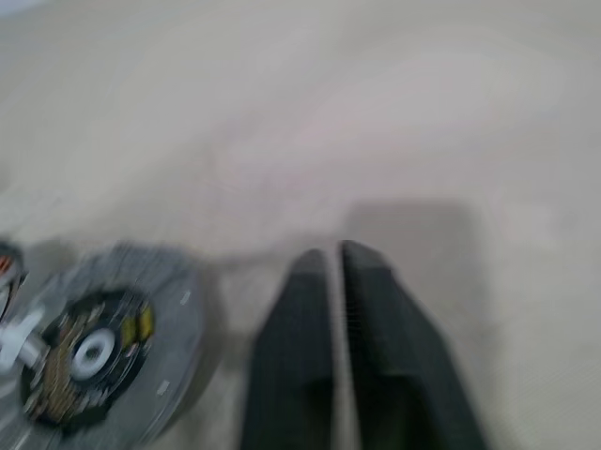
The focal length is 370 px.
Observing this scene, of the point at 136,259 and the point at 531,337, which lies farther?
the point at 136,259

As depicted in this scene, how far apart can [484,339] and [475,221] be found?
1.81 inches

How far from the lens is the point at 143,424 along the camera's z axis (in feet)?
0.38

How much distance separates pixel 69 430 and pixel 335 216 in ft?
0.41

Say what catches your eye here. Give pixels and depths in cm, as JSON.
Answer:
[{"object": "lid", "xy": [104, 348], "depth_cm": 13.9}]

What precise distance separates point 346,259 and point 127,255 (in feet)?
0.38

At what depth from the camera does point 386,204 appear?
158 millimetres

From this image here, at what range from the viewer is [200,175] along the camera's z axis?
0.21 m

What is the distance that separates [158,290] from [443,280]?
10.9cm

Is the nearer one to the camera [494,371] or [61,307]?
[494,371]

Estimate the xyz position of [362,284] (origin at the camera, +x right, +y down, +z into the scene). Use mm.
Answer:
(14, 12, 76)

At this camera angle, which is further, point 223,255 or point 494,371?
point 223,255

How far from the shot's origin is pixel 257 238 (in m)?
0.17

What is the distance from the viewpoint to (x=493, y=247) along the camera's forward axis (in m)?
0.13

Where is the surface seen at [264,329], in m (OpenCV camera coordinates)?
(-0.006, 0.020, 0.068)

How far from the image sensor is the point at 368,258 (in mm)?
84

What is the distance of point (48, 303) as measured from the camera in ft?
0.53

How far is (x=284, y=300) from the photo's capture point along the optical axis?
2.89 inches
